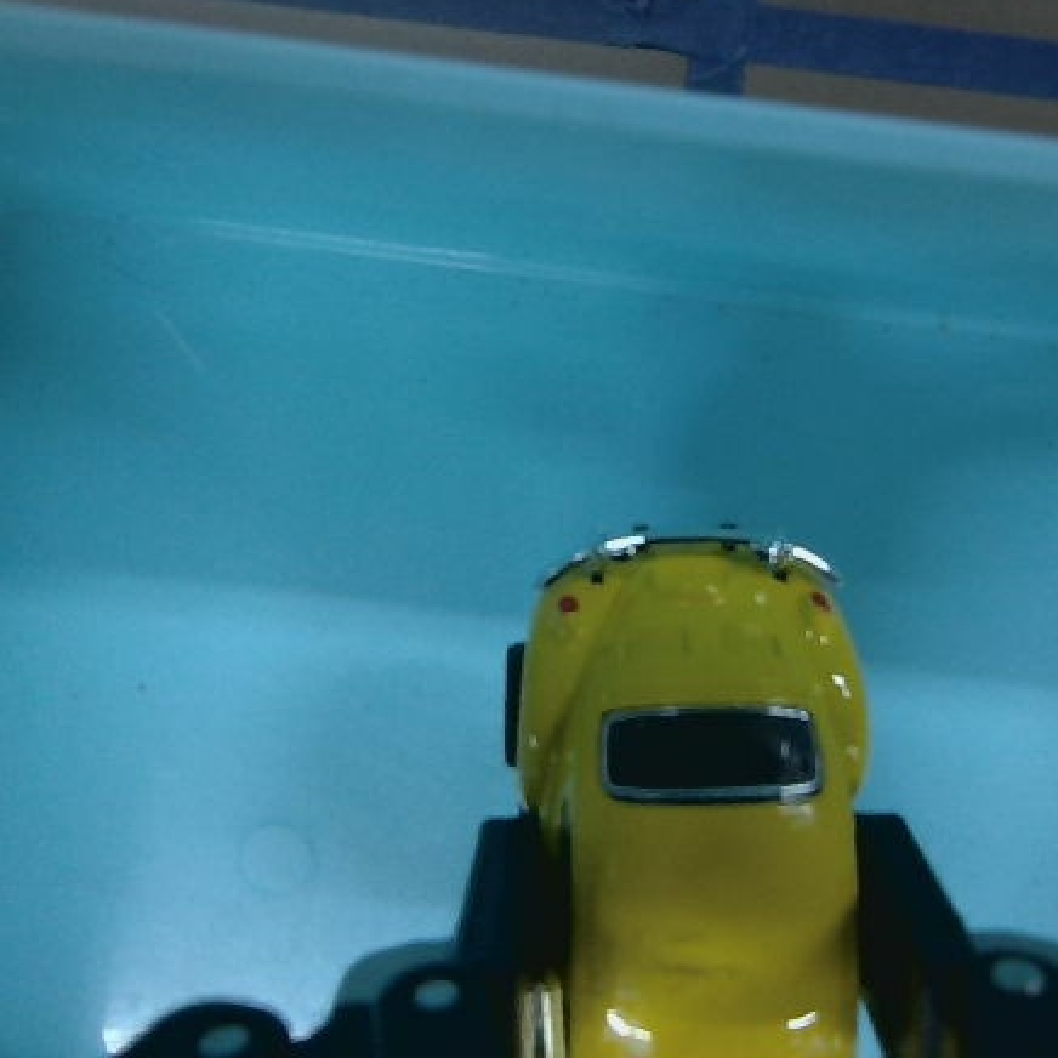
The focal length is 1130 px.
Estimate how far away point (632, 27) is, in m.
0.197
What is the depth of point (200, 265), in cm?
19.8
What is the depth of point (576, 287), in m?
0.199
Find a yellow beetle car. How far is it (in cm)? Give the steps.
Pixel: (700, 792)
Endpoints: (522, 794), (855, 794)
Apparent span = 855 - 522 = 333 px
Real span ≈ 4.3 cm
Distance from the camera = focal length * real span / apparent span = 1130 * 4.3 / 333 = 14.6 cm
